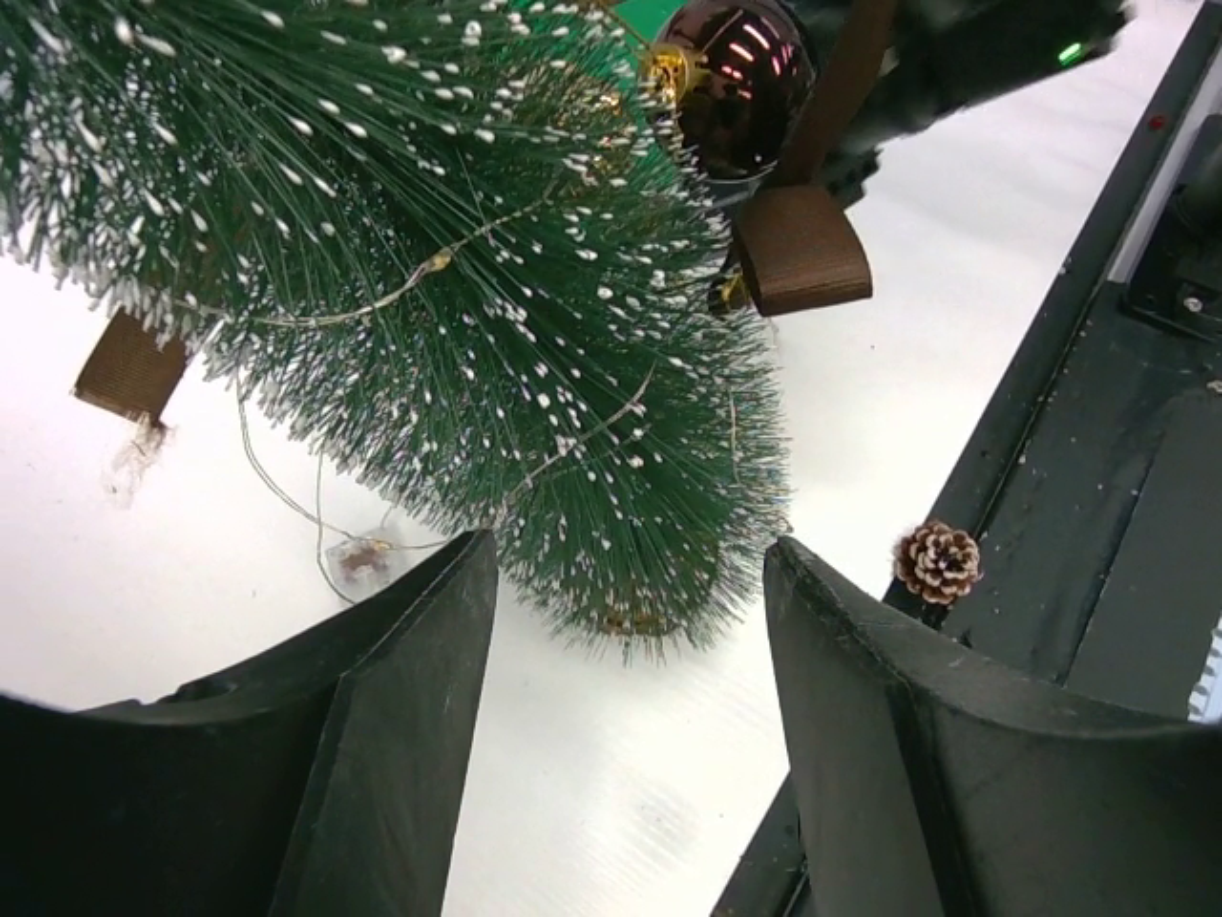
the dark red bauble depth estimate: 15.0 cm
the pinecone near (940, 554) depth estimate: 37.5 cm
the pinecone near (940, 554) grip opening: 3.9 cm
